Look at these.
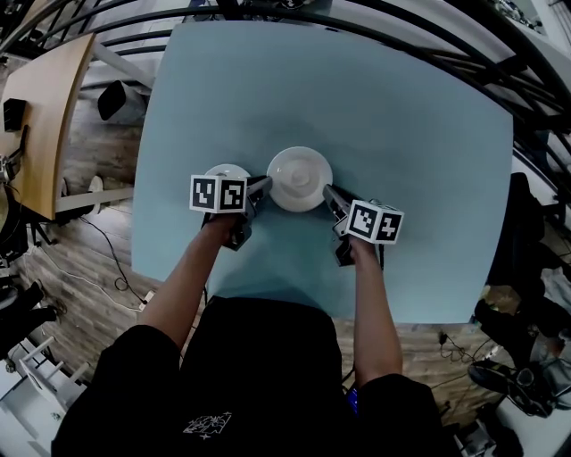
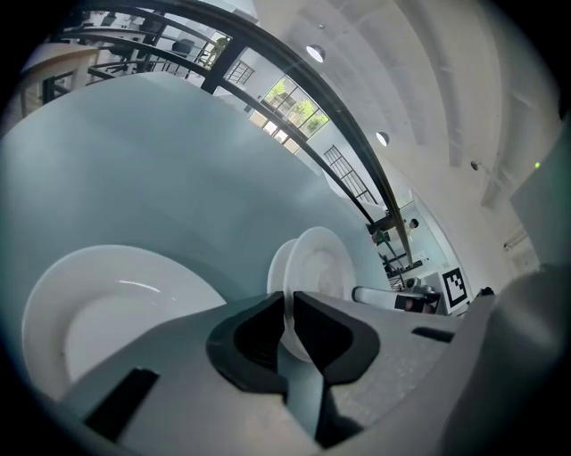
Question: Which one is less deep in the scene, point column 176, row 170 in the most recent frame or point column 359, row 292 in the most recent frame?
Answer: point column 176, row 170 in the most recent frame

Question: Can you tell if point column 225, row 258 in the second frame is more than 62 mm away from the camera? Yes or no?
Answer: Yes

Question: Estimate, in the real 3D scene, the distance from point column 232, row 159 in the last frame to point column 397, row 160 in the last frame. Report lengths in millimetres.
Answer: 5943

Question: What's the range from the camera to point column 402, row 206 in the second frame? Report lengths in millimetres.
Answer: 4313

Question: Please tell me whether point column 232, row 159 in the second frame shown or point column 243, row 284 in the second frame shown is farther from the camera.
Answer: point column 232, row 159 in the second frame shown

